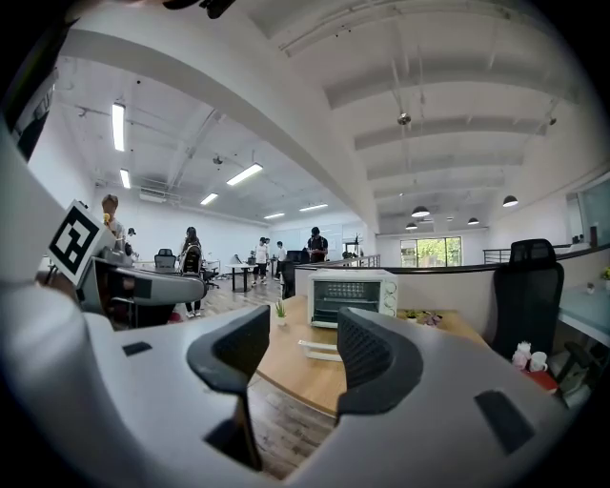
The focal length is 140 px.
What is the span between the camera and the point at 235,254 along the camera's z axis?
5.61 metres

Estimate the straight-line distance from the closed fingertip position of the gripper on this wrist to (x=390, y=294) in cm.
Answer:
63.0

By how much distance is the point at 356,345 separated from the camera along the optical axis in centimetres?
6.9

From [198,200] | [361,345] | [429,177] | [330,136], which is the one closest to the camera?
[361,345]

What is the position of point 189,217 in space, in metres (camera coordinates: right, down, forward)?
(-4.337, -0.756, 4.524)

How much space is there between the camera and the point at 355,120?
2.27m

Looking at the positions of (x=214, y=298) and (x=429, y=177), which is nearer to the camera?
(x=214, y=298)

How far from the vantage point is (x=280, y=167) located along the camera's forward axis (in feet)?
12.19

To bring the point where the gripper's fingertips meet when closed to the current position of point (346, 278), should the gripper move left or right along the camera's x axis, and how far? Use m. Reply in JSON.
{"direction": "right", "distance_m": 0.198}

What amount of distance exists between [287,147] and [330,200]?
4242 mm

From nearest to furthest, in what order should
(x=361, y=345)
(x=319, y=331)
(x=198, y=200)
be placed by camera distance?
(x=361, y=345) → (x=319, y=331) → (x=198, y=200)

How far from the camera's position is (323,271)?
783mm

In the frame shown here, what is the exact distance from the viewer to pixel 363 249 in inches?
188.52

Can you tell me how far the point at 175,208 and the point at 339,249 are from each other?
20.665ft

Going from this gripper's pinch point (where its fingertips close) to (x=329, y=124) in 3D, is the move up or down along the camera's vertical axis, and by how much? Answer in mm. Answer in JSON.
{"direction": "up", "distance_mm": 1876}

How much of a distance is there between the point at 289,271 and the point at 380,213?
5.10m

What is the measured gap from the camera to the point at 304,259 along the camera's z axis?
6.348 feet

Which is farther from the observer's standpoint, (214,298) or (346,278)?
(214,298)

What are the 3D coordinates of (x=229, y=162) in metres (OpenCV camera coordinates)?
(-1.975, -1.981, 3.264)

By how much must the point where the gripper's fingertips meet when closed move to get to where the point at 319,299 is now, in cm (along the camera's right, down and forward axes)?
(9.7, 31.1, 69.4)

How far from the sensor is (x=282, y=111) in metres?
1.05

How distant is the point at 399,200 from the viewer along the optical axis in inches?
185.98

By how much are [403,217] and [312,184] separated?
3.87 metres

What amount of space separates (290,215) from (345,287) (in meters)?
5.29

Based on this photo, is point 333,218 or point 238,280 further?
point 333,218

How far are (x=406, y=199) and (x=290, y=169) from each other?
4330mm

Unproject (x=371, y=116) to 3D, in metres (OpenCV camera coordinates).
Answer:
(1.284, -2.332, 2.120)
